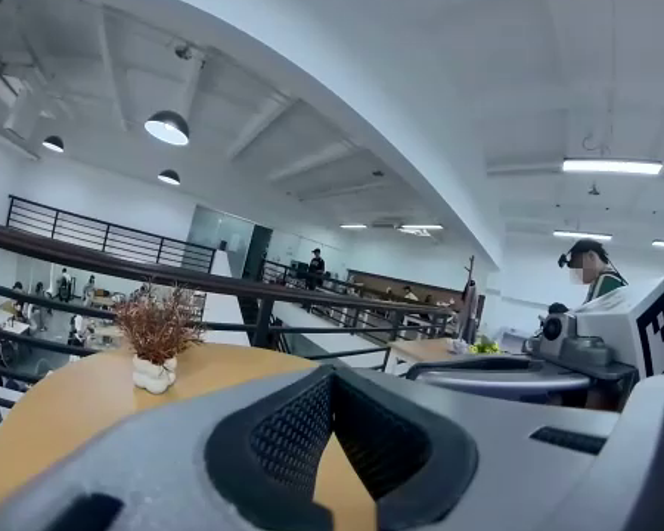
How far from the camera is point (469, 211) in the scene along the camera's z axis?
2.92 meters

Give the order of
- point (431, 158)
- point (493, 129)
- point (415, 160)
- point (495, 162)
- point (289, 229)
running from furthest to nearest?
point (289, 229), point (495, 162), point (493, 129), point (431, 158), point (415, 160)

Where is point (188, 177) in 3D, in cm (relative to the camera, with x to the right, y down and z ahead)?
(-388.4, -234.4, 515.2)

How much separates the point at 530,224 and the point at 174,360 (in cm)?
677.9

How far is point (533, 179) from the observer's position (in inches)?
118.84

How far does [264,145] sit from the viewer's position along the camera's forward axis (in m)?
4.83

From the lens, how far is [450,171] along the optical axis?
7.820 ft

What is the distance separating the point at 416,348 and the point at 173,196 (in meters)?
6.63

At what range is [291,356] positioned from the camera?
0.90 m

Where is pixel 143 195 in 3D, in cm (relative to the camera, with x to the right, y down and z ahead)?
(-491.4, -179.2, 464.6)

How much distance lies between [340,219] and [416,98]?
5.40 m

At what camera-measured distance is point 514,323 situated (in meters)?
4.65

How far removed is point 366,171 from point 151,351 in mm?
5140

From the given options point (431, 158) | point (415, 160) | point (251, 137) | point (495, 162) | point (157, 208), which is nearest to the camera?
point (415, 160)

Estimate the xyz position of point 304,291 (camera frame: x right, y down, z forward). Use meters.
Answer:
(-0.159, 0.151, 1.284)

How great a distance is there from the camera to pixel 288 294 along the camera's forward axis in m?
1.19

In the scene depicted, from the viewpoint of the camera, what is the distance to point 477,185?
3200 mm

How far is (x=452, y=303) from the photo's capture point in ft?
19.12

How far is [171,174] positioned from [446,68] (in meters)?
5.43

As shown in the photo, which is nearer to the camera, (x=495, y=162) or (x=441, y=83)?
(x=441, y=83)

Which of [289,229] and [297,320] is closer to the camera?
[297,320]

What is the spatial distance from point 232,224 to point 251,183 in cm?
139.3

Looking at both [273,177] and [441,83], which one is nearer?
[441,83]
